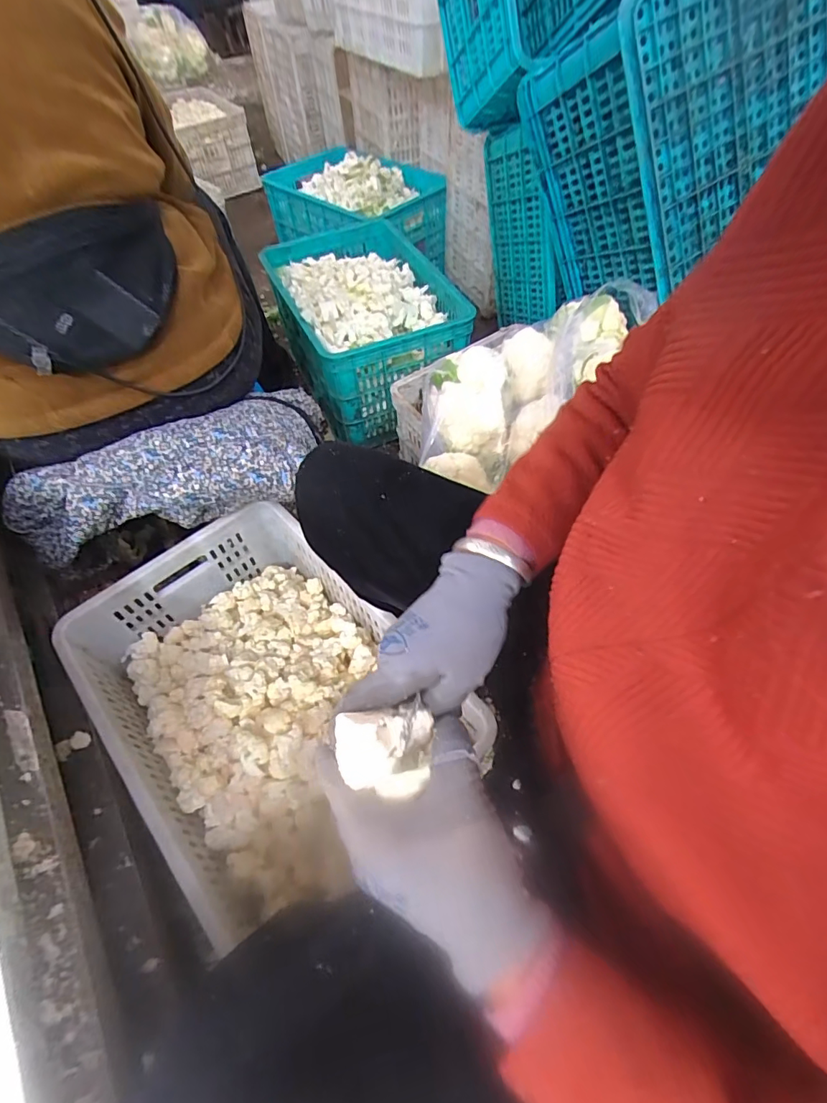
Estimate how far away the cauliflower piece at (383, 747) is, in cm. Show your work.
Endpoints: (402, 703), (402, 799)
True span ≈ 5.9 cm
Span in pixels = 799 - 703 = 96 px
Focal length ≈ 490 px
Distance = focal length · true span / span in pixels = 490 · 5.9 / 96 = 30.1 cm
